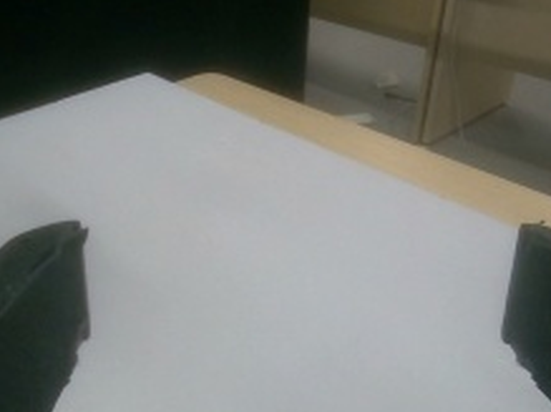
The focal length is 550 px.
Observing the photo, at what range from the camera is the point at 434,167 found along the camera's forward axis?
0.51m

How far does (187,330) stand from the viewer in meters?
0.31

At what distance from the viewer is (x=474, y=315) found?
32.4 centimetres

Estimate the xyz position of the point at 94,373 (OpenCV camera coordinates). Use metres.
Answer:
(-0.096, 0.089, 0.284)

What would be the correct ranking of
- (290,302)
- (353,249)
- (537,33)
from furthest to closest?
(537,33) → (353,249) → (290,302)

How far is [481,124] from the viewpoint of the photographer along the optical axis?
2.06 metres

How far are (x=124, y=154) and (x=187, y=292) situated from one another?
0.20 metres

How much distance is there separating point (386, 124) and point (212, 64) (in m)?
0.72

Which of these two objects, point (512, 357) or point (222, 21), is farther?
point (222, 21)

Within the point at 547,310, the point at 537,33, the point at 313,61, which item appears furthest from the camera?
the point at 313,61

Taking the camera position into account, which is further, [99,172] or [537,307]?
[99,172]

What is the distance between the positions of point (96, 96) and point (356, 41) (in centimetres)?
210.0

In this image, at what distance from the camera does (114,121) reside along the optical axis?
0.54m

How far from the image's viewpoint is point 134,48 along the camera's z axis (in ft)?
4.94

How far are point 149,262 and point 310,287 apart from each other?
10.8cm

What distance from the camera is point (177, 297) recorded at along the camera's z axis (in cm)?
33.4

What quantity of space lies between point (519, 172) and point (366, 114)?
59.9 centimetres

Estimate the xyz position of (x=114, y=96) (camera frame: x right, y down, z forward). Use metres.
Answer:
(-0.178, -0.121, 0.597)

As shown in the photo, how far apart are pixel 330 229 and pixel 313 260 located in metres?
0.04

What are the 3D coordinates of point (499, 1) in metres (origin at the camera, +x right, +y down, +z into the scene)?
(0.617, -0.568, 1.549)

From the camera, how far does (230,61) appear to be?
5.461 ft

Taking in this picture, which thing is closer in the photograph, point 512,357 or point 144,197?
point 512,357

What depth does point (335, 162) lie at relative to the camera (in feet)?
1.58
